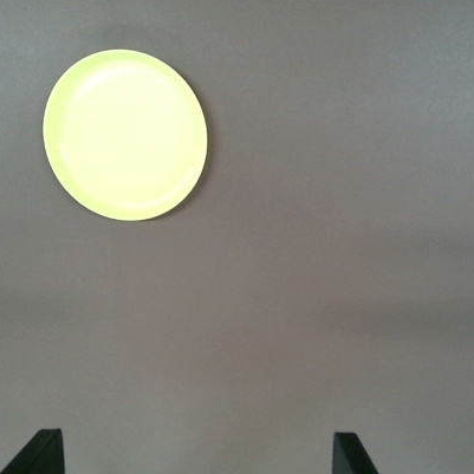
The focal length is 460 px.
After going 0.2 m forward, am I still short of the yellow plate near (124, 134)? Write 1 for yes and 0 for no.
1
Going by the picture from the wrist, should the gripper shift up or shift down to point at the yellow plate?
Up.
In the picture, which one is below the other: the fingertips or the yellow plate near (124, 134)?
The fingertips.
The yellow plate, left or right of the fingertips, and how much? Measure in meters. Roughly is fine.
Left by 0.11 m.
